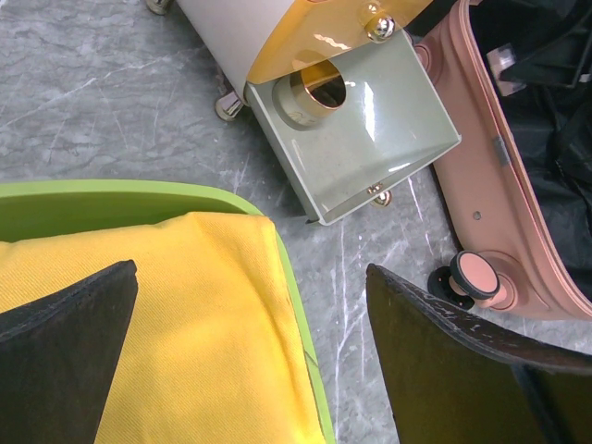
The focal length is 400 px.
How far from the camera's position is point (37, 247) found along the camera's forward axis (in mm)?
201

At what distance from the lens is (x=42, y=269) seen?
0.646ft

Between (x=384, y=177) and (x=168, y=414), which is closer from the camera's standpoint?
(x=168, y=414)

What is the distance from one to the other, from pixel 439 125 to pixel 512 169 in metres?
0.083

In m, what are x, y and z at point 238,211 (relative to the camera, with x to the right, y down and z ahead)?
(-0.041, -0.008, 0.277)

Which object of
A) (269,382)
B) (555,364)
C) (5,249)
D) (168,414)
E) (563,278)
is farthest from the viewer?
(563,278)

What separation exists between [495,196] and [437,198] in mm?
86

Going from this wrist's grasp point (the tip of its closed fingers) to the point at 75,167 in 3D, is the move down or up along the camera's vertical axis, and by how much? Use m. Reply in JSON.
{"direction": "up", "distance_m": 0.061}

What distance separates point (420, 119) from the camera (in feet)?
1.402

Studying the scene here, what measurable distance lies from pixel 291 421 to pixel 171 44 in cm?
34.6

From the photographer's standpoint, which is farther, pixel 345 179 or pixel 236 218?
pixel 345 179

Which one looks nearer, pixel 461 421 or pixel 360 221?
pixel 461 421

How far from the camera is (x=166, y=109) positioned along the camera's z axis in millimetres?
358

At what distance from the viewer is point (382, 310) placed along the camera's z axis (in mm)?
132

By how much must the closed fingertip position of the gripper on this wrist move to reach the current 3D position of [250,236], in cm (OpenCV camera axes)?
(-1.2, -0.9, 10.7)

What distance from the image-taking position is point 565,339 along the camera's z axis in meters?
0.567

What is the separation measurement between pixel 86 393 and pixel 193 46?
36.7 cm

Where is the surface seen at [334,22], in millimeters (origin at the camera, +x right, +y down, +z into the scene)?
(26, -138, 279)

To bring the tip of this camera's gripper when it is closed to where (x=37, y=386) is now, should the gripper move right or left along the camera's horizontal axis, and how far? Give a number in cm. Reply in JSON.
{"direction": "left", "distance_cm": 3.8}

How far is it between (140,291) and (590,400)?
217 mm

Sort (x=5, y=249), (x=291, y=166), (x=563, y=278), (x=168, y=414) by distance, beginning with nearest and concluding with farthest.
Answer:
1. (x=5, y=249)
2. (x=168, y=414)
3. (x=291, y=166)
4. (x=563, y=278)

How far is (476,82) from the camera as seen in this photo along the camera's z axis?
0.430 m

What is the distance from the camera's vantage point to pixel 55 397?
8.8 cm

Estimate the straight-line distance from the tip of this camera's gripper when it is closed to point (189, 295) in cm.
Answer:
11.0

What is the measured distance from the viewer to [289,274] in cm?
27.7

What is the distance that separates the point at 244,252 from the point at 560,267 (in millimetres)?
314

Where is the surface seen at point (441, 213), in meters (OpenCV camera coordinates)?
(0.179, -0.011, 0.509)
